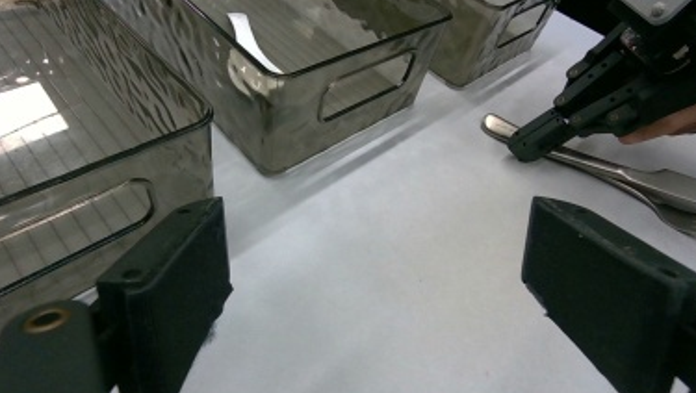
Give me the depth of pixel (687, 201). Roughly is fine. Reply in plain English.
It's about 29 centimetres away.

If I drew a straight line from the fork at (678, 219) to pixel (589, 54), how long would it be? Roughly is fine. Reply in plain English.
Close to 14 centimetres.

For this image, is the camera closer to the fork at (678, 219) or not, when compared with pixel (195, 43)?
no

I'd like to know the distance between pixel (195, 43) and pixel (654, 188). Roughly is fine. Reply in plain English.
Around 34 centimetres, point to point.

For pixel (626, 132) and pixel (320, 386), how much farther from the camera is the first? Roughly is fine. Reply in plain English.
About 8 centimetres further away.

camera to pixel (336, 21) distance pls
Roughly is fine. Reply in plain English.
About 35 centimetres from the camera.

